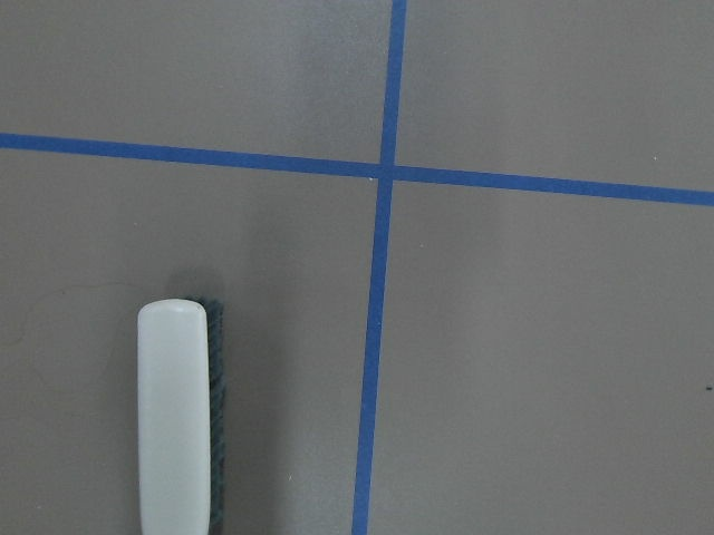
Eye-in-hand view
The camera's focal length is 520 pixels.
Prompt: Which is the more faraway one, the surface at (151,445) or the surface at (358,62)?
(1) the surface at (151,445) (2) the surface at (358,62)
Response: 2

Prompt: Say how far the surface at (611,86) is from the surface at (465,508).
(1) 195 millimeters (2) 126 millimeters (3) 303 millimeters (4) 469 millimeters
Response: 3

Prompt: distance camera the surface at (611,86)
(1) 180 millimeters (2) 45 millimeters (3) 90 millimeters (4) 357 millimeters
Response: 4

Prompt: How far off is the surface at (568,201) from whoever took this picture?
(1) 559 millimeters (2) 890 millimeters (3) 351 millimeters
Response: 3

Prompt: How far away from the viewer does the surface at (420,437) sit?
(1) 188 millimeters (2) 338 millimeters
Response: 2

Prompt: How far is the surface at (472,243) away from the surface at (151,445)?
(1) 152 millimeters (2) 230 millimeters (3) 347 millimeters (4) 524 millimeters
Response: 2

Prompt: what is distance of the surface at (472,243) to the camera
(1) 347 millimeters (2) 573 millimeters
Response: 1

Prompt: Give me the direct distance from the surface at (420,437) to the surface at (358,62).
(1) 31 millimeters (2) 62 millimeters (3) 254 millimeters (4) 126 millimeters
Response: 3

